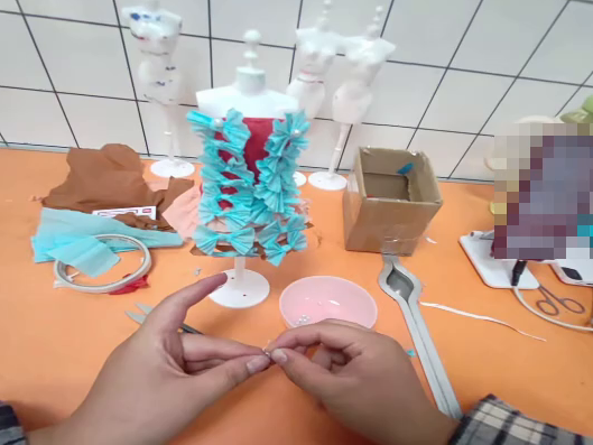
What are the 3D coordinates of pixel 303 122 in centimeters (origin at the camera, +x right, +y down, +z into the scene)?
(0.4, -7.5, 21.7)

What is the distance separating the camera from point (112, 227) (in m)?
0.375

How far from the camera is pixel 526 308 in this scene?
0.367 metres

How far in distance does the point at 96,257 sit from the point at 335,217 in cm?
29.5

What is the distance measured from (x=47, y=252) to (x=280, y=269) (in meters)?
0.235

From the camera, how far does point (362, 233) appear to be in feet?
1.298

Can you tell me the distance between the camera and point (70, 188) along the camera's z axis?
0.438 metres

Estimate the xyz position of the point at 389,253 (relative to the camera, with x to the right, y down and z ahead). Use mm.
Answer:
(114, 52, 427)

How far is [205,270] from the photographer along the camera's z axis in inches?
14.53

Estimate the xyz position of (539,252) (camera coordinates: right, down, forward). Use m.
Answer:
(0.274, 0.046, 0.391)

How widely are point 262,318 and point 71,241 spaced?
0.730 ft

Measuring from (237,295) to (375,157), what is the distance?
11.48 inches

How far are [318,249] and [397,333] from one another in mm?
158

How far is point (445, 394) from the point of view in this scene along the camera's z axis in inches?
10.56

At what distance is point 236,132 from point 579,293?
460 millimetres

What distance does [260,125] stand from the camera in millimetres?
199

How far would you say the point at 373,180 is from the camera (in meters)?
0.493

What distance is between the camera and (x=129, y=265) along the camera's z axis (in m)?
0.364
